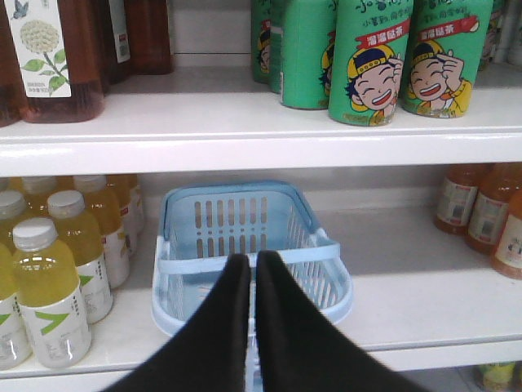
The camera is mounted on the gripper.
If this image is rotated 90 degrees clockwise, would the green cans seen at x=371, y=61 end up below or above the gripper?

below

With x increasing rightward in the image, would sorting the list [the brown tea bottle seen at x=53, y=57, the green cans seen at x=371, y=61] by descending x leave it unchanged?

no

